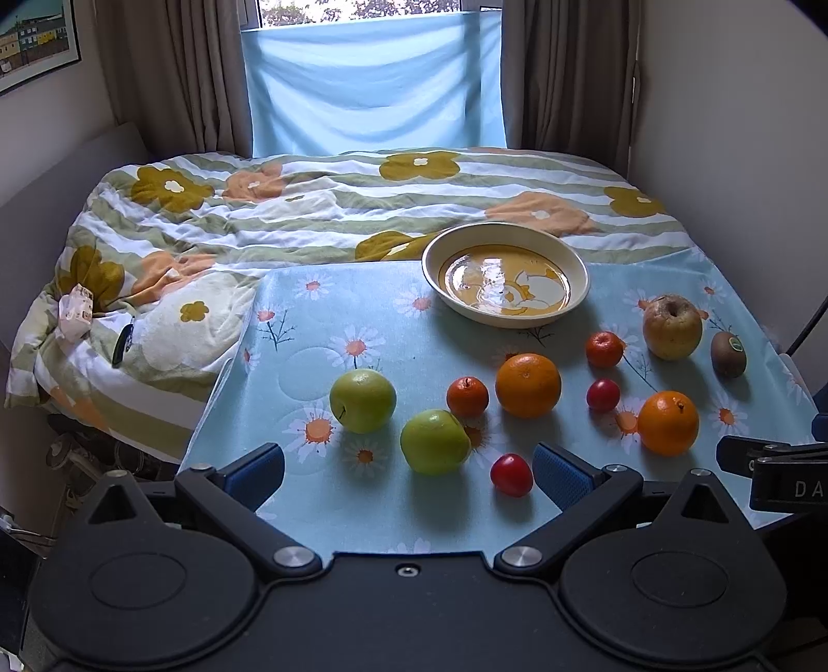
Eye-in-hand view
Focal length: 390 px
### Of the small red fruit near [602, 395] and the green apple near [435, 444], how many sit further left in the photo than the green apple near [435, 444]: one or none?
none

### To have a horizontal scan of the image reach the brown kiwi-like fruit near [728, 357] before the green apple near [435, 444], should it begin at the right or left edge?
right

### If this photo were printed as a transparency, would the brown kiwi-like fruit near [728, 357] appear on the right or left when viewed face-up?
right

